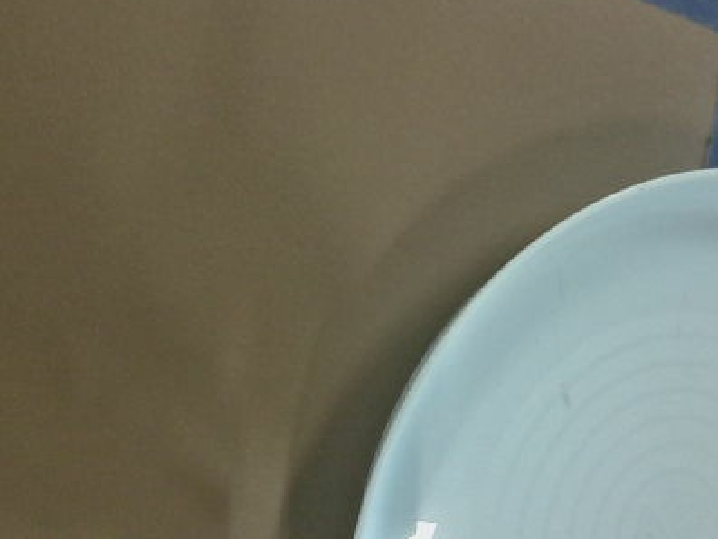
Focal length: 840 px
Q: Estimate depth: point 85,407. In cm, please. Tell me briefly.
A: Approximately 17 cm.
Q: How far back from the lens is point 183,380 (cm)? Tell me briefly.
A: About 17 cm from the camera.
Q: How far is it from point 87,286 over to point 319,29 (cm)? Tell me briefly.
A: 7 cm or so.
